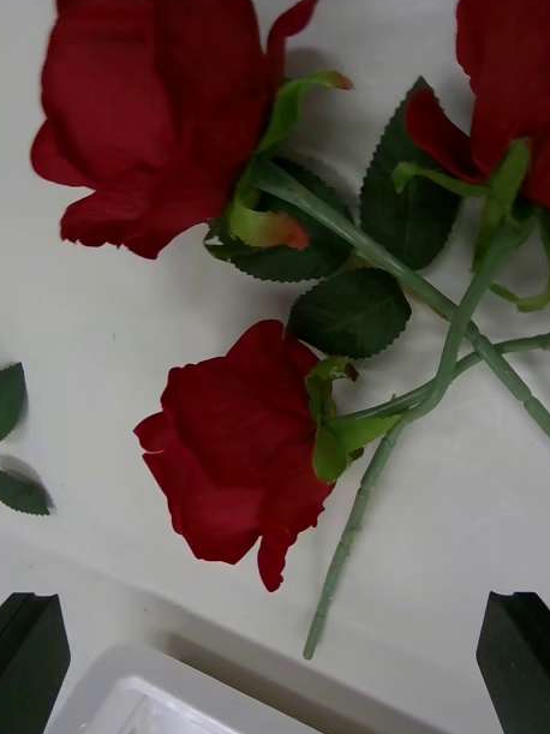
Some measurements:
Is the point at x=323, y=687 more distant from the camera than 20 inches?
no

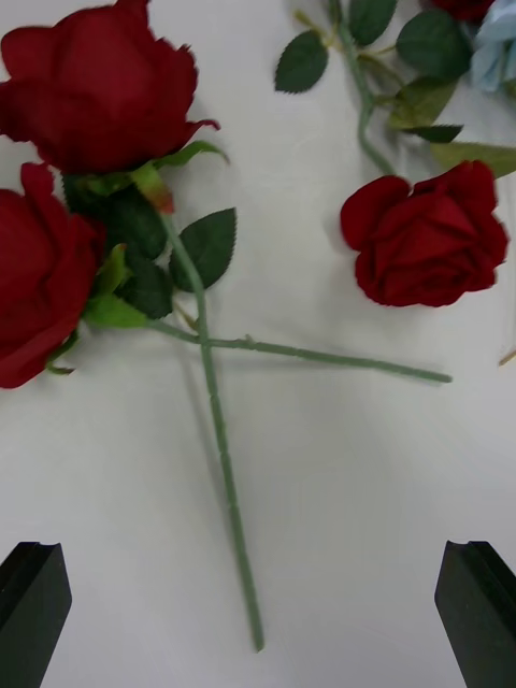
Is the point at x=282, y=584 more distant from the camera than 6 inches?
yes

